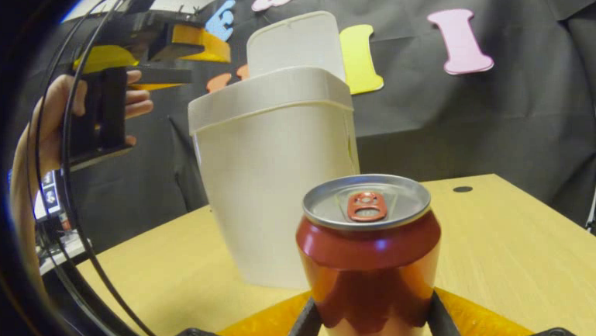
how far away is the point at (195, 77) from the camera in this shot 119.3 cm
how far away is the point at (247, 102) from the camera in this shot 28.4 cm
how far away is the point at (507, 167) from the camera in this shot 56.8 cm
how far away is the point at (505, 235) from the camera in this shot 26.6 cm
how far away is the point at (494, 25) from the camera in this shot 49.1 cm
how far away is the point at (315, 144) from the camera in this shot 27.5 cm
